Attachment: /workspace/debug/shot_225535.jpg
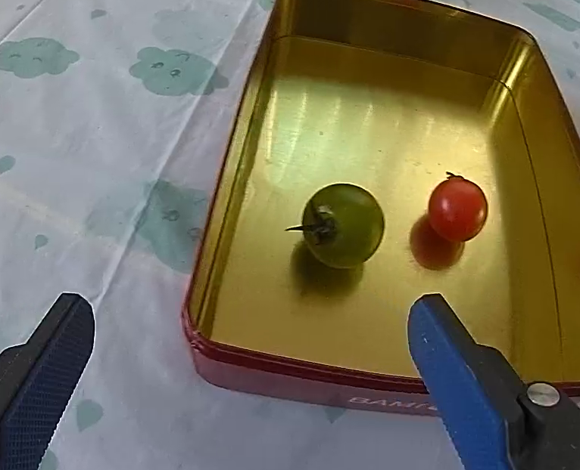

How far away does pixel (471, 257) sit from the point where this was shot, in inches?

8.9in

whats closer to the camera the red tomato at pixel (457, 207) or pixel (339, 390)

Pixel (339, 390)

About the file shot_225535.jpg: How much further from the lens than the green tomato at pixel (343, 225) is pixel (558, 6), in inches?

8.3in

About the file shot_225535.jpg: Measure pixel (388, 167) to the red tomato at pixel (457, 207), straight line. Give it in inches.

2.1in

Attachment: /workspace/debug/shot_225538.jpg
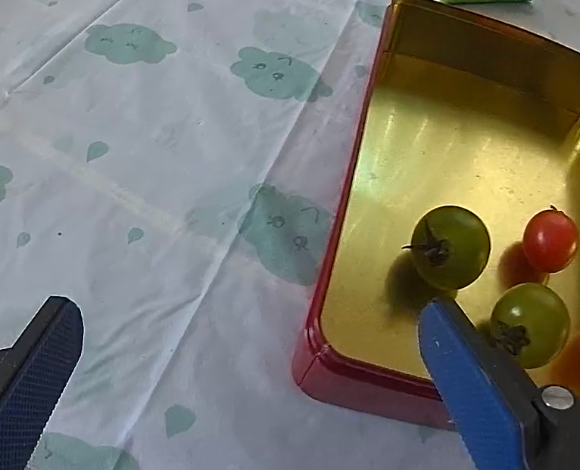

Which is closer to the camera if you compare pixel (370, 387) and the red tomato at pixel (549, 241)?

Pixel (370, 387)

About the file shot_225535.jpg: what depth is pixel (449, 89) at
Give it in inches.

11.5in

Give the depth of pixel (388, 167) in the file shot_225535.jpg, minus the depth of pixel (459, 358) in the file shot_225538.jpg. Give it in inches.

6.2in

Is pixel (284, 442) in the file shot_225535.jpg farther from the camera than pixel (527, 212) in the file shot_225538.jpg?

No

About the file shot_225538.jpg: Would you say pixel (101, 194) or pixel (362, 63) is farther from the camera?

Pixel (362, 63)

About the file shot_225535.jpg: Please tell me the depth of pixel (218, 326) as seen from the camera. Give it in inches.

7.6in

